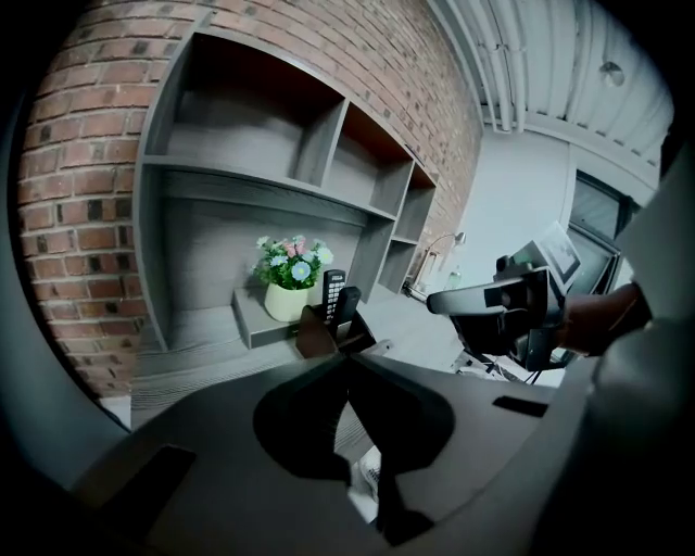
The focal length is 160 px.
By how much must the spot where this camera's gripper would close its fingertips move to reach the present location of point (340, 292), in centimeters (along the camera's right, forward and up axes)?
(-1.7, 17.4, 2.5)

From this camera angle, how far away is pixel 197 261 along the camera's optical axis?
0.309 m

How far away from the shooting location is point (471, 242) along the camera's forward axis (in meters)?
1.607

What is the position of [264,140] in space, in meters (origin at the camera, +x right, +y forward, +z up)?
(-0.188, 0.292, 0.314)

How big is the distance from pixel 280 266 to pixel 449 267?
2055 mm

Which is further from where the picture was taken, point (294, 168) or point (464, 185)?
point (464, 185)

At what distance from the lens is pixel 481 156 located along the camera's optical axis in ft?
4.414

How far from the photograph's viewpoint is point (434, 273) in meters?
1.062

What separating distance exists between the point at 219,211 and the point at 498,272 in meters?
0.527

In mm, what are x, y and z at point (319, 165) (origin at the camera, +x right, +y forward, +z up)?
(-54, 302, 232)

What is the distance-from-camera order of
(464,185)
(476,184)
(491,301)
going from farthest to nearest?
(476,184), (464,185), (491,301)

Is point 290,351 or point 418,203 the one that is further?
point 418,203

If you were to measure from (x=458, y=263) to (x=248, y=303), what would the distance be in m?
2.111

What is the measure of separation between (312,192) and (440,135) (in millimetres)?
989

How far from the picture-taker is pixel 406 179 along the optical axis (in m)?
0.478

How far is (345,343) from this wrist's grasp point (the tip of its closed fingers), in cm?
20.0

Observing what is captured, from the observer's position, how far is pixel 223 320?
0.349 metres

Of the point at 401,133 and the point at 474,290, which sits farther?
the point at 401,133

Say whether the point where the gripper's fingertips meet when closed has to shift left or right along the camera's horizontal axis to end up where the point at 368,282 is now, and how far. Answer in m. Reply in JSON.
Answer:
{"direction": "right", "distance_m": 0.080}

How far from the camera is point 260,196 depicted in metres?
0.334

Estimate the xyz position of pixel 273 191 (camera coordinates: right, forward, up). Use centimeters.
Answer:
(-17.3, 34.7, 20.2)

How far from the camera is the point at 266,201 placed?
0.349m

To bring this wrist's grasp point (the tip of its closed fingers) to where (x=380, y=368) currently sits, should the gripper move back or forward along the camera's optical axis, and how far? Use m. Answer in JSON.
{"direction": "back", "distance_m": 0.031}

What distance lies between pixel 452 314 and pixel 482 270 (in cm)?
201.5

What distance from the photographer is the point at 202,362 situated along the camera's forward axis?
0.236 metres

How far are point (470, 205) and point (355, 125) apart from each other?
1926mm

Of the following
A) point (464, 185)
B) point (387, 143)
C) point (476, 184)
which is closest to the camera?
point (387, 143)
